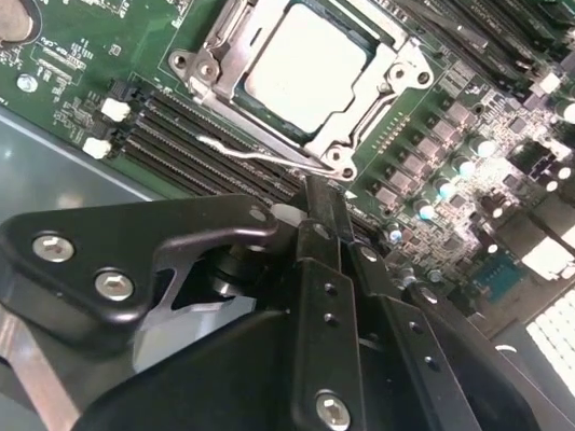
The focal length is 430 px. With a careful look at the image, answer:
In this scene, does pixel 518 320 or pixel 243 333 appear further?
pixel 518 320

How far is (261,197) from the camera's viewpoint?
0.225m

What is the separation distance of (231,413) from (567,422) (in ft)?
0.237

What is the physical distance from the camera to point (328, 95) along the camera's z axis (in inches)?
7.61

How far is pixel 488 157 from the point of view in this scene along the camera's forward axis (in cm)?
21.7

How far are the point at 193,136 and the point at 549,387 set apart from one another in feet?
0.670

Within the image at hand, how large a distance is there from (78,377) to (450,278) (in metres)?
0.229

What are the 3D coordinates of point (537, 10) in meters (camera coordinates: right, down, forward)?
(0.107, -0.088, 0.182)

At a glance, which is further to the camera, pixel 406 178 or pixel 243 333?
pixel 406 178

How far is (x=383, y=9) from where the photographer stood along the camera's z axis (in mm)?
184

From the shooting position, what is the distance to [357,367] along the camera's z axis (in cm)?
7.3

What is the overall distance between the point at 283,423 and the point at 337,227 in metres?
0.080

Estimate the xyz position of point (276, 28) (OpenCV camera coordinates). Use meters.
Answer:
(-0.004, -0.079, 0.181)

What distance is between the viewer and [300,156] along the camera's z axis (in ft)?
0.700

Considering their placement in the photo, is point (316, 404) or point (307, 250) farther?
point (307, 250)

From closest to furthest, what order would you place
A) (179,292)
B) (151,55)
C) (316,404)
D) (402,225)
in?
(316,404), (179,292), (151,55), (402,225)

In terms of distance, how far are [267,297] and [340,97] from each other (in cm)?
11.6

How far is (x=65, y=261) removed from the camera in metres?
0.069

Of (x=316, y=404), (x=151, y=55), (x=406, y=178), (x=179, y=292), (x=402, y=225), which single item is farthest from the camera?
(x=402, y=225)

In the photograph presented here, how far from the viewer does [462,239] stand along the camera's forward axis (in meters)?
0.240

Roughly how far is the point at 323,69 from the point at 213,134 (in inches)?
2.36

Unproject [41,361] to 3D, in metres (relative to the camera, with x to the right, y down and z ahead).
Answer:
(-0.038, 0.023, 0.065)

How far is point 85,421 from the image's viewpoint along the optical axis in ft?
0.176
